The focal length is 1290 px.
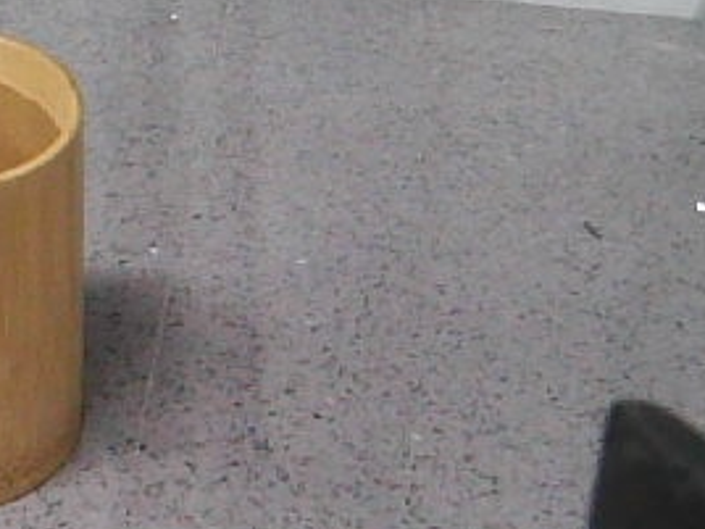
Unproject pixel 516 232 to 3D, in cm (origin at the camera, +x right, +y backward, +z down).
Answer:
(6.7, -54.9, -1.4)

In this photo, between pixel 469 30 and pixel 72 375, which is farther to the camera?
pixel 469 30

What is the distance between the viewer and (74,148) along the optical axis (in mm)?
347

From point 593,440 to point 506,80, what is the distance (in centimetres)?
22.8

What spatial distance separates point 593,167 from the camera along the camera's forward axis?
1.942 feet

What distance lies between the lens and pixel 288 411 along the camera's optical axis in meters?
0.454

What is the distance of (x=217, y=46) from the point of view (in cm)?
62.9

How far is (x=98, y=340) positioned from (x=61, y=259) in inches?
4.34

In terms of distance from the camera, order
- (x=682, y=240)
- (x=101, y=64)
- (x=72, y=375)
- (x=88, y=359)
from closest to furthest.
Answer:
(x=72, y=375) < (x=88, y=359) < (x=682, y=240) < (x=101, y=64)

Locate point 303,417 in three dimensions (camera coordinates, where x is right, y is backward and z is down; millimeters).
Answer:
(-17, -454, 52)

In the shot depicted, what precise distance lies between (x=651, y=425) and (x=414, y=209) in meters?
0.441

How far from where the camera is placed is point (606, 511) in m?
0.117

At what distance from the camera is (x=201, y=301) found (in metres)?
0.490

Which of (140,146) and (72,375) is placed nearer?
(72,375)

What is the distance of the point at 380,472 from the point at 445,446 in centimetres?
2.7

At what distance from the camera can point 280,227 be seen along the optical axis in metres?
0.531

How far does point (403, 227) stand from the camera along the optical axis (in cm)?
54.2

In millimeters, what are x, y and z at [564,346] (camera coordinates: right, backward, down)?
(77, -500, 29)

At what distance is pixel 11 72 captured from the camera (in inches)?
14.68

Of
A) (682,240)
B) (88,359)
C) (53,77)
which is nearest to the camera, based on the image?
(53,77)

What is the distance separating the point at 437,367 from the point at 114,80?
220 millimetres

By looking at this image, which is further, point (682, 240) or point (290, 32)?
point (290, 32)

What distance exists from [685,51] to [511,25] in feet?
0.282
